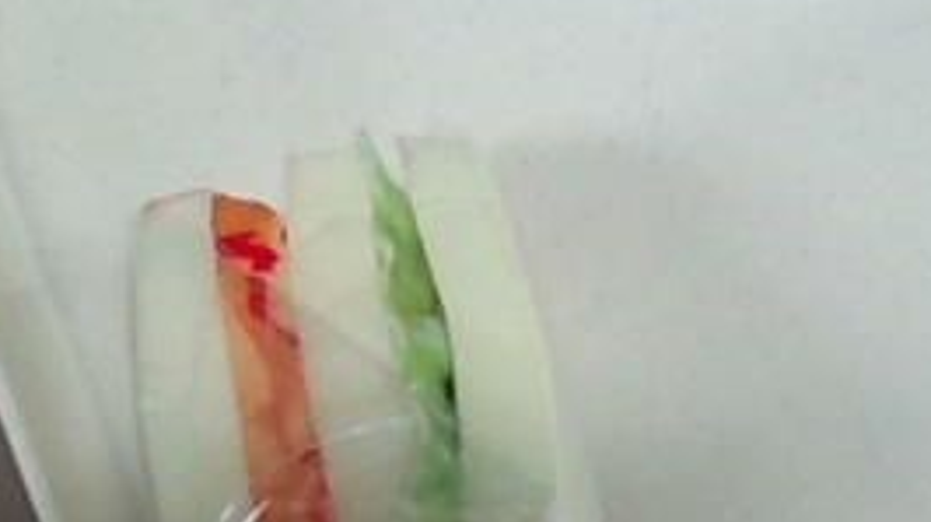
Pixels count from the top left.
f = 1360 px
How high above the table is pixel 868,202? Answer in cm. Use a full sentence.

Measured up from the table, pixel 868,202 is at 0.0 centimeters.

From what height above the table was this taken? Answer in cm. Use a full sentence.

The camera is 22.3 centimeters above the table.

